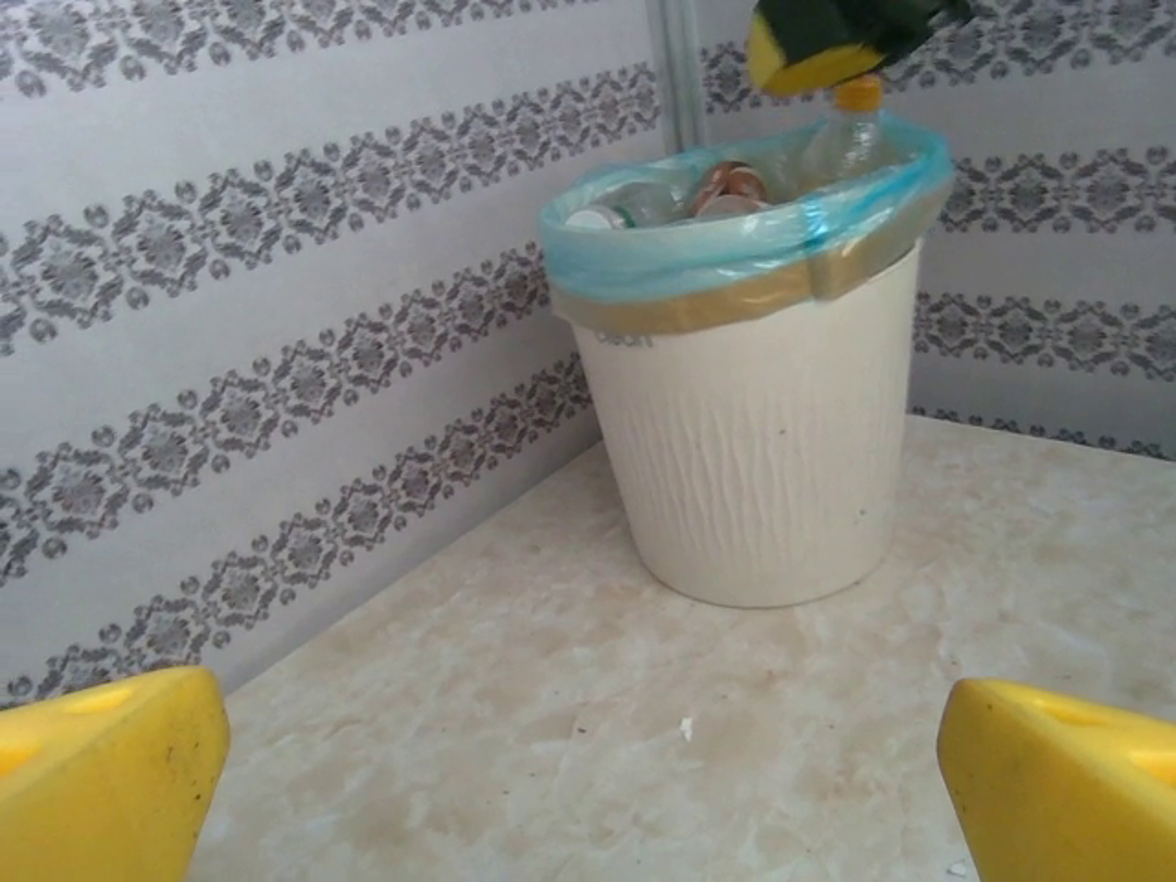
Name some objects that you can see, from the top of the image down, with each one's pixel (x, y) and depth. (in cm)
- clear plastic bottle: [853, 144], 53.7 cm
- clear plastic bottle: [634, 204], 61.9 cm
- blue plastic bag: [824, 243], 40.9 cm
- white trash bin: [756, 463], 49.2 cm

